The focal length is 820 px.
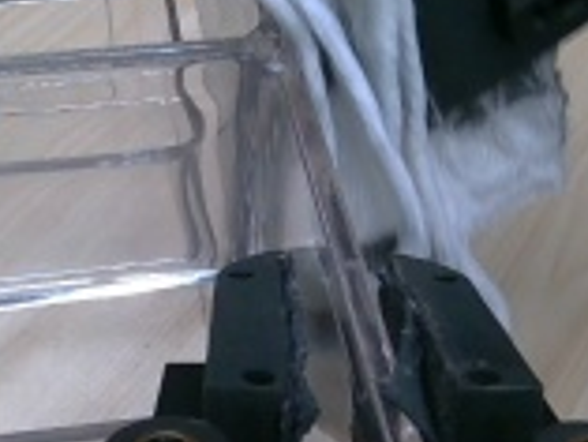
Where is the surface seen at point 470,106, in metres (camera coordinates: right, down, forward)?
(0.027, -0.017, 0.126)

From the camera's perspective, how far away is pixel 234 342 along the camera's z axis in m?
0.084

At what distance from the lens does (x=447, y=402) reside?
0.074 meters

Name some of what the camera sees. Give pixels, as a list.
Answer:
- clear acrylic divider rack [16, 189]

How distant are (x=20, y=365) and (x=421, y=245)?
13.6cm

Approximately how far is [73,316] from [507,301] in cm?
12.9

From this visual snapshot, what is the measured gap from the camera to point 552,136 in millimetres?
131

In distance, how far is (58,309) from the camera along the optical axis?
0.744 feet

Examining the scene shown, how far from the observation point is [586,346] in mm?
238

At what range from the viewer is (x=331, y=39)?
11.2cm

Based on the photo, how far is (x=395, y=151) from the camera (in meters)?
0.118

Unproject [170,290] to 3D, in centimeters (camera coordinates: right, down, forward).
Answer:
(-3.6, 2.1, 23.7)

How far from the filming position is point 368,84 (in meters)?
0.115
